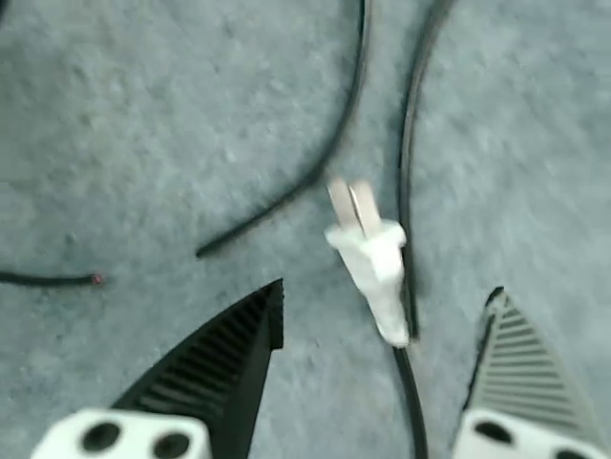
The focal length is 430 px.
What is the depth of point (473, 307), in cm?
13.8
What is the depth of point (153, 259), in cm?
15.5
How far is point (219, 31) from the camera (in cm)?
13.1
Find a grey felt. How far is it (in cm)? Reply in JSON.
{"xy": [158, 119], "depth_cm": 14.1}
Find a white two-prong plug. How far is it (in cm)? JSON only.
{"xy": [368, 241], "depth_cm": 12.5}
